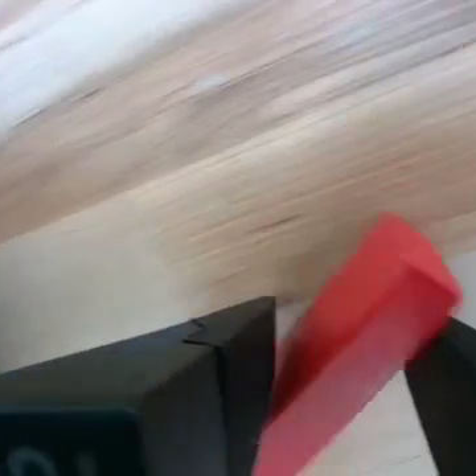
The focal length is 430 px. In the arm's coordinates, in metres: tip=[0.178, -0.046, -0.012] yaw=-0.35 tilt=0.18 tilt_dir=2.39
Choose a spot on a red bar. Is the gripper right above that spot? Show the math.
Red bar: pixel (360, 332)
Going straight down, the gripper lands at: (337, 317)
Gap right in the picture ≈ 0.007 m
Gap up in the picture ≈ 0.011 m (as if seen from straight overhead; perspective puts the point's pixel below the landing spot)
Picture right, in the arm's axes = (cos(yaw), sin(yaw)) = (cos(-0.35), sin(-0.35)) = (0.939, -0.343)
Picture up, in the arm's axes = (-sin(yaw), cos(yaw)) = (0.343, 0.939)
Move = gap right · picture right + gap up · picture up = 0.007 · (0.939, -0.343) + 0.011 · (0.343, 0.939) = (0.010, 0.008) m
New position = tip + move = (0.178, -0.046) + (0.010, 0.008) = (0.188, -0.038) m
Distance to move = √(0.010² + 0.008²) = 0.013 m
Lined up (within 0.02 m)? 0.013 < 0.02, so yes
